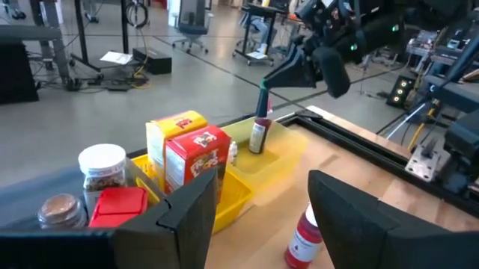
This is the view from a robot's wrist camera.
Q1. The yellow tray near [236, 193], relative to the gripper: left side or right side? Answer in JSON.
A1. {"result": "left"}

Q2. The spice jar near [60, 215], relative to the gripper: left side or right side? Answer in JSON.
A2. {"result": "left"}

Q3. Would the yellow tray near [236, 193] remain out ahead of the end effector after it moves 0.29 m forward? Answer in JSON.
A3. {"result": false}

